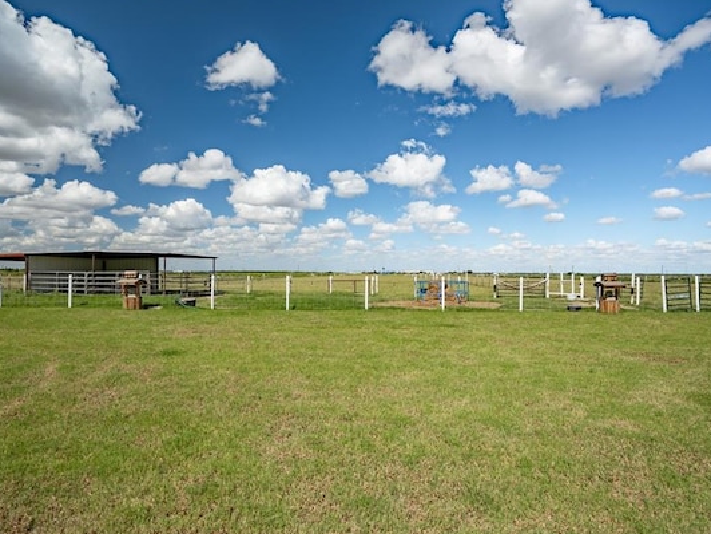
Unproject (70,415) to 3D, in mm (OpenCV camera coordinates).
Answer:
(-3367, 1757, 5299)

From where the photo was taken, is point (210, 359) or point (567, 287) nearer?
point (210, 359)

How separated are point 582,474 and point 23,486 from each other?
459cm

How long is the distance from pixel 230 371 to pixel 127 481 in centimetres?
383

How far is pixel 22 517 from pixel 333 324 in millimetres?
10611

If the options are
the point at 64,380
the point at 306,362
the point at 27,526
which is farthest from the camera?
the point at 306,362

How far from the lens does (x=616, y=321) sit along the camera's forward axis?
14.4 m

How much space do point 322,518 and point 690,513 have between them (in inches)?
105

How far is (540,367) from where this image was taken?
782 centimetres

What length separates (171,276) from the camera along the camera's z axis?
32.1 metres

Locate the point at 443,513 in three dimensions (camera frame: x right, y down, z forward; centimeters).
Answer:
(63, 178, 324)

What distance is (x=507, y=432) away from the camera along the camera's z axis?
15.6 ft

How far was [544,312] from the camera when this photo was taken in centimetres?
1748

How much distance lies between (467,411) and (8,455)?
4730 mm

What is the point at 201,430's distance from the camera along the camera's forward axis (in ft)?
15.8

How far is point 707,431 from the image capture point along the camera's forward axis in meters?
4.83

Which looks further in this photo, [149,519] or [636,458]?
[636,458]

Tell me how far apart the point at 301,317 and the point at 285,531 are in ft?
40.9

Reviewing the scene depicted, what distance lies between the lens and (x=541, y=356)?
875 centimetres

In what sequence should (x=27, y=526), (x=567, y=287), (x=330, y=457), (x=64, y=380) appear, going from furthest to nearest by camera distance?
(x=567, y=287) → (x=64, y=380) → (x=330, y=457) → (x=27, y=526)

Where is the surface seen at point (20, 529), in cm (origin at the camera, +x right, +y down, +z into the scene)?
(-229, 179, 306)

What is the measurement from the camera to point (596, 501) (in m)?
3.41

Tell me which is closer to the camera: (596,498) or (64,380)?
(596,498)
